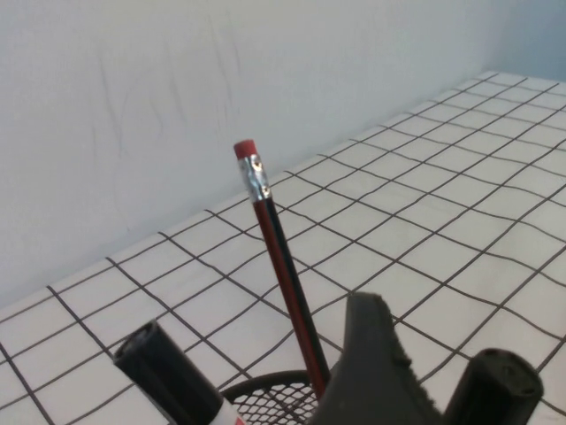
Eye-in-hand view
Say how far the point at 330,142 is from the point at 77,385. Answer in millimetres. 343
How far into the scene is the point at 521,30, counting from the camera, in millimetres? 712
Quick one: depth of the point at 330,142, in millimetres? 550
What's the distance from my viewpoint to the point at 172,23, in millimetres? 390
